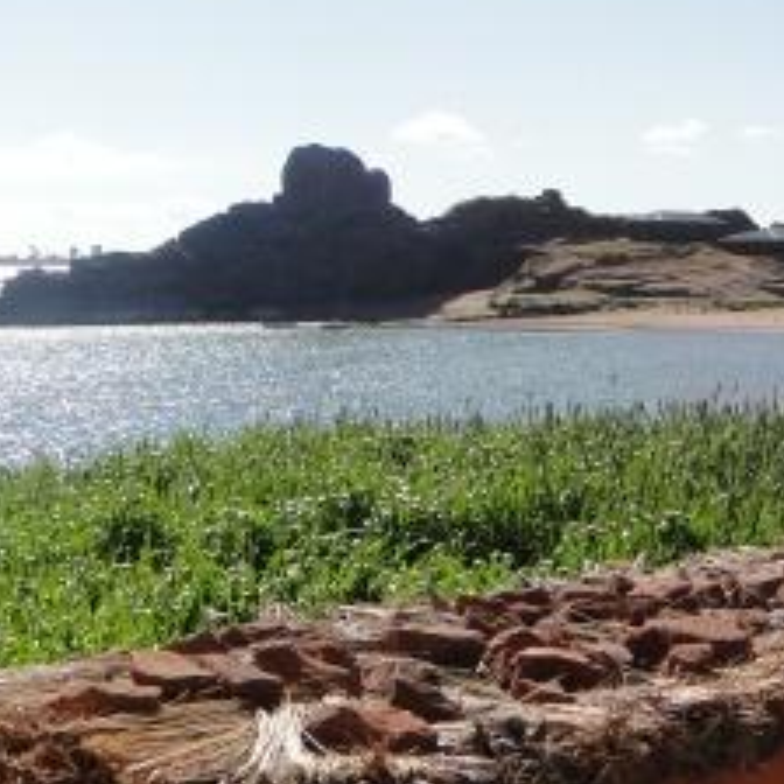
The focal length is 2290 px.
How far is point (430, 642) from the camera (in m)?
3.244
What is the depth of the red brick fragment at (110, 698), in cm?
267.2
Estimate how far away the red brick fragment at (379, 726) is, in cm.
255.9
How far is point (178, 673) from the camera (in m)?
2.814
